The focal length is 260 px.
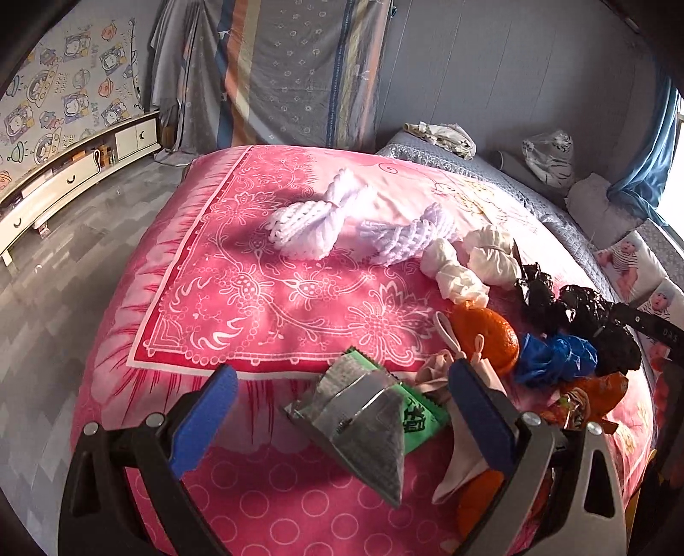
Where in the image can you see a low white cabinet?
(64, 184)

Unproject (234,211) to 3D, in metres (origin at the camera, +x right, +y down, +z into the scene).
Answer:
(-0.119, -0.087, 0.262)

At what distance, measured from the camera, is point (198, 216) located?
244 mm

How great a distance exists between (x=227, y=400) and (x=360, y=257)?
0.587 feet

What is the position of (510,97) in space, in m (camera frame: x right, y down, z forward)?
(1.351, -1.552, 1.349)

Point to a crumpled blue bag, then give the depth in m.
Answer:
(556, 357), 0.160 m

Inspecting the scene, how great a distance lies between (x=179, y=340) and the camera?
14.6 cm

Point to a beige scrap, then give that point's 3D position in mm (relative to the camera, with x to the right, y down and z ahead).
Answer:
(466, 449), at (67, 86, 112)

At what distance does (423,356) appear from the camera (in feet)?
0.58

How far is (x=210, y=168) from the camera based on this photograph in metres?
0.36

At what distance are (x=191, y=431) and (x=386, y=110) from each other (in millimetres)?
2311

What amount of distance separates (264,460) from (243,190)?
0.30 metres

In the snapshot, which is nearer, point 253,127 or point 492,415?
point 492,415

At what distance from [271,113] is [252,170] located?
163.7 cm

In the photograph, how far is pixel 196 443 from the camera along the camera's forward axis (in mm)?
68

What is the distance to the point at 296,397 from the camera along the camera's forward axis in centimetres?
13.9

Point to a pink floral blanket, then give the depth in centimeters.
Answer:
[265,300], 18.7 centimeters

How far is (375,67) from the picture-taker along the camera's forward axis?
123.6 centimetres

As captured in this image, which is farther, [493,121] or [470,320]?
[493,121]

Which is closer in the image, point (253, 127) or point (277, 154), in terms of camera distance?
point (277, 154)

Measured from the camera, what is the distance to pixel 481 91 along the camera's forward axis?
141.5 centimetres
